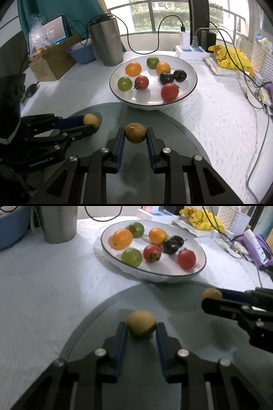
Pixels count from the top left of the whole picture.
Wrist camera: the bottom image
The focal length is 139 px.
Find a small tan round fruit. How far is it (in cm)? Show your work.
Pixel: (141, 324)
Endpoints: (130, 313), (151, 333)
Size in pixels = √((151 − 130)² + (333 − 313)²) = 29 px
Actual size ≈ 2.5 cm
Distance from the camera = focal length × actual size ÷ size in pixels = 139 × 2.5 ÷ 29 = 12.0 cm
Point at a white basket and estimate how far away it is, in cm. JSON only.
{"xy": [234, 217], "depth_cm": 33.2}
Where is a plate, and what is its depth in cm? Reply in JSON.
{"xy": [171, 265], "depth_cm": 21.3}
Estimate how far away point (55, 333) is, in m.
0.116
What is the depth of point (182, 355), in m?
0.074
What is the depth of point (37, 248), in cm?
19.9
